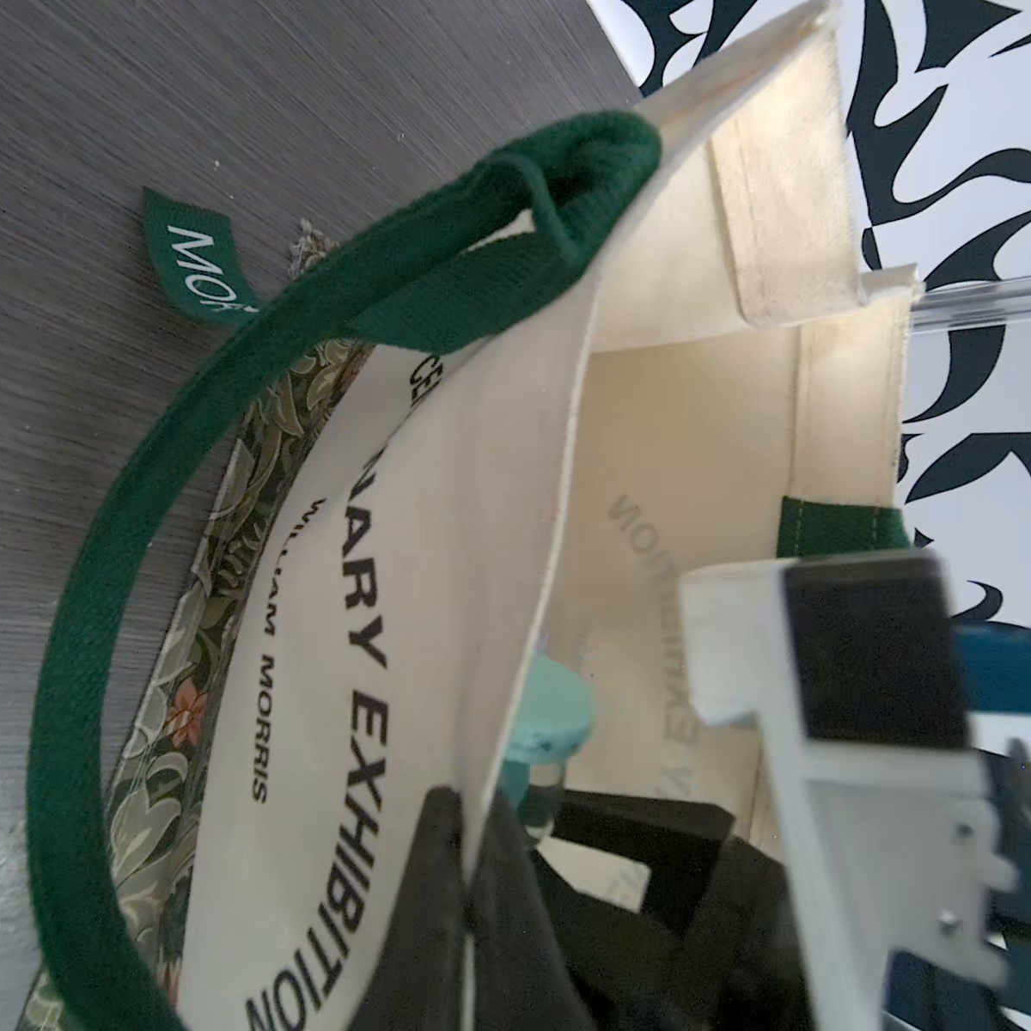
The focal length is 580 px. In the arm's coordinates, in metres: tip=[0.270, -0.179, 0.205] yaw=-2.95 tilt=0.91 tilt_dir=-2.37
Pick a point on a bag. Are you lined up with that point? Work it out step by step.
Bag: at (375, 599)
Going straight down, the gripper lands at: (324, 763)
Error right in the picture ≈ 0.001 m
Error up in the picture ≈ 0.033 m
Picture right, in the arm's axes = (cos(yaw), sin(yaw)) = (cos(-2.95), sin(-2.95)) = (-0.982, -0.190)
Picture up, in the arm's axes = (-sin(yaw), cos(yaw)) = (0.190, -0.982)
Move = error right * picture right + error up * picture up = 0.001 * (-0.982, -0.190) + 0.033 * (0.190, -0.982) = (0.005, -0.033) m
Target = tip + move = (0.270, -0.179) + (0.005, -0.033) = (0.275, -0.212) m
Distance to move = sqrt(0.005^2 + (-0.033)^2) = 0.033 m
Lined up (within 0.02 m)? 0.033 >= 0.02, so no
